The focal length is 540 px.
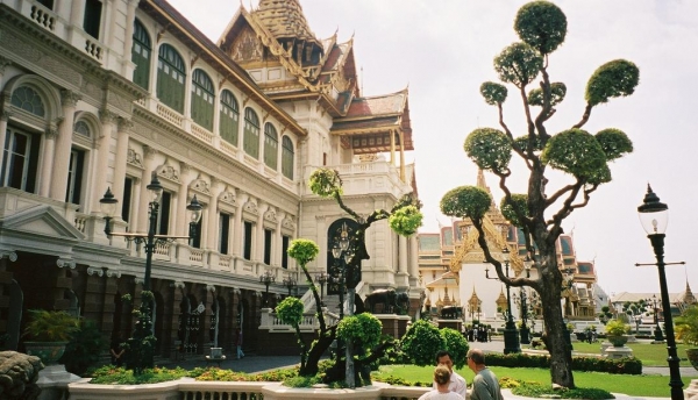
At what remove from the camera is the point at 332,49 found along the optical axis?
38.1 metres

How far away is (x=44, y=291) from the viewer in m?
13.0

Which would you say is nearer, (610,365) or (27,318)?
(27,318)

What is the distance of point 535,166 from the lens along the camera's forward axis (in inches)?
476

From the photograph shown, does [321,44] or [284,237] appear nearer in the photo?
[284,237]

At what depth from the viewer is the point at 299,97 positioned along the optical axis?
3278 cm

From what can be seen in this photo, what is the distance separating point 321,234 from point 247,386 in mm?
23706

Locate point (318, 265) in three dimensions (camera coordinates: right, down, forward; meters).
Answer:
(-1.82, 3.89, 31.81)

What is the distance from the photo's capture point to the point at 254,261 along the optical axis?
26969mm

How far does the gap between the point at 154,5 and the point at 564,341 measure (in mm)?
17242

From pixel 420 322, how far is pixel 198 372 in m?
4.36

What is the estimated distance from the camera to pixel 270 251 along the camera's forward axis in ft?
96.3

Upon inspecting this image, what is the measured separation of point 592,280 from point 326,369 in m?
64.0

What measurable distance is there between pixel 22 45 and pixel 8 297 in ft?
20.5

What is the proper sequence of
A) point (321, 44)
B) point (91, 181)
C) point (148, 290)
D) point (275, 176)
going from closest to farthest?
point (148, 290) → point (91, 181) → point (275, 176) → point (321, 44)

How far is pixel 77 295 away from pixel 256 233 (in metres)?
13.0

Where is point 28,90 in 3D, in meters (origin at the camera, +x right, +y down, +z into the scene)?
(-8.28, -2.84, 13.90)

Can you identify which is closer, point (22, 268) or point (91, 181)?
point (22, 268)

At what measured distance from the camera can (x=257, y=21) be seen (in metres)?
33.1

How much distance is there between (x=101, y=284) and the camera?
15.6 meters

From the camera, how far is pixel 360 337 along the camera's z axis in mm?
9195

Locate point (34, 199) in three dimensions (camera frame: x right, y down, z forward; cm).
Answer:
(-732, -1, 1252)

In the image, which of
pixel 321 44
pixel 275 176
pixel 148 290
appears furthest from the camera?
pixel 321 44
